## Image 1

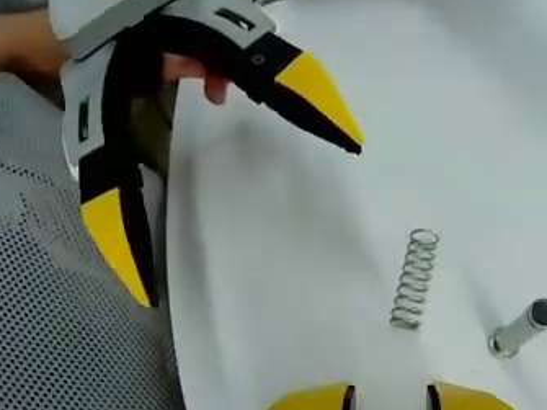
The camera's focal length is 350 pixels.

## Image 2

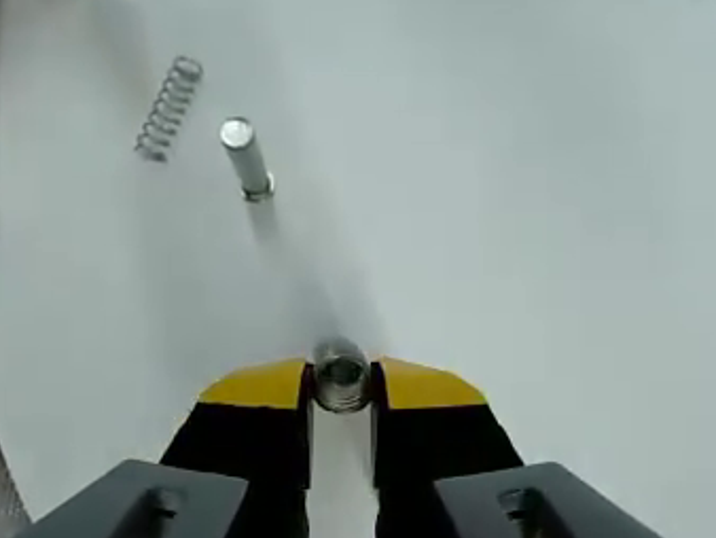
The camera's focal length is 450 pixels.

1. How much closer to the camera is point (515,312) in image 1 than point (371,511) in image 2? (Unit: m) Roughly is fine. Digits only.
0.04
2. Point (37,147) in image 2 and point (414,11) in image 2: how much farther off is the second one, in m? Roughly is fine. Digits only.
0.03
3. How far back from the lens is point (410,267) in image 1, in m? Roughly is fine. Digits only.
0.17
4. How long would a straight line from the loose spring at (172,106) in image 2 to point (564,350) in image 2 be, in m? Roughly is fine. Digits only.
0.22
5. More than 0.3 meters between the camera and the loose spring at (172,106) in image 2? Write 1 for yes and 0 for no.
0
